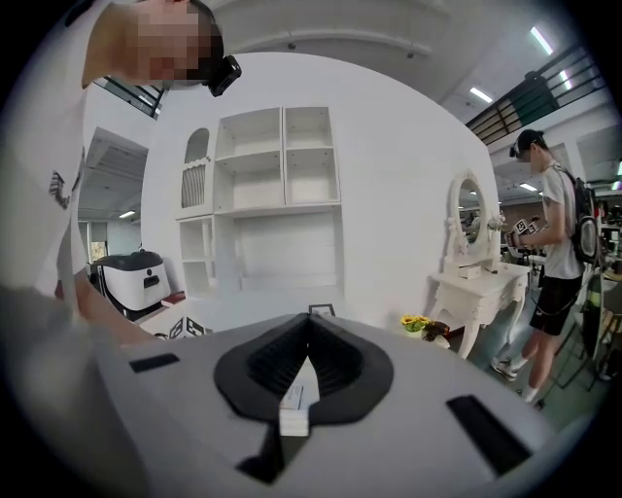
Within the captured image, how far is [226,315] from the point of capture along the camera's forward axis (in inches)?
24.07

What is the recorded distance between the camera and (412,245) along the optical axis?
96.2cm

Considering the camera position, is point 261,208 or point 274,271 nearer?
point 261,208

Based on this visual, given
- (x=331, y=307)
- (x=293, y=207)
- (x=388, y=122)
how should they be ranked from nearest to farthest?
(x=331, y=307) → (x=293, y=207) → (x=388, y=122)

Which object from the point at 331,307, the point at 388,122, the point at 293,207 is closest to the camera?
the point at 331,307

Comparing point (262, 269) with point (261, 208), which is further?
point (262, 269)

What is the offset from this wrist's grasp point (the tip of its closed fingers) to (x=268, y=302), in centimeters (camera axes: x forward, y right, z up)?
(65.2, -22.0, -27.1)

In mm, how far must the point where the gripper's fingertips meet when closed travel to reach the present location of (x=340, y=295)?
771

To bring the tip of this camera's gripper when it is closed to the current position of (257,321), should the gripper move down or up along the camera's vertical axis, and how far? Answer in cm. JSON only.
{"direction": "down", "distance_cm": 28.5}

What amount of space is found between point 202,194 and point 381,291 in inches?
52.53

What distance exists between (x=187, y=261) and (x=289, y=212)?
0.70 metres

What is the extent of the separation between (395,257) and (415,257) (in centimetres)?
18.4

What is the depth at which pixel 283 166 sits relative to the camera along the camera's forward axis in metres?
0.71

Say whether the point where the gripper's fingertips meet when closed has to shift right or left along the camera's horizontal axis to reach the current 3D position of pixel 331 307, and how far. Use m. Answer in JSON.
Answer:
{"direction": "right", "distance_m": 0.111}

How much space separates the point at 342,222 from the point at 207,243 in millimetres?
983

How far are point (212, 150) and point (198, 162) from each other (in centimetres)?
11.2

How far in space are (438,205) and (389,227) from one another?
51.0 centimetres

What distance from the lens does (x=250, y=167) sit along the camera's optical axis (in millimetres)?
861

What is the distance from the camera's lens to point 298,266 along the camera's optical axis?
101.3 cm

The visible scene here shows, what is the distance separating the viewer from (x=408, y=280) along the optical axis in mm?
986

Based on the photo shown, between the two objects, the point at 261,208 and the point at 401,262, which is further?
the point at 401,262

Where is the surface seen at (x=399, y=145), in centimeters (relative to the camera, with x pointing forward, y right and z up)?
(90.1, 69.4, 76.3)

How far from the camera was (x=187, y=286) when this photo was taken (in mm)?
738

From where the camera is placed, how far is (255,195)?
94.8 centimetres

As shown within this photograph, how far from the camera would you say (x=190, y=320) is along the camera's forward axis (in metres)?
0.25

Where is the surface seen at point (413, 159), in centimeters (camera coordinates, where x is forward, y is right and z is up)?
(90.6, 80.5, 66.3)

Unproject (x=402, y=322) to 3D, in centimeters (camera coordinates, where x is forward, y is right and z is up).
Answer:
(75.2, 57.2, -48.3)
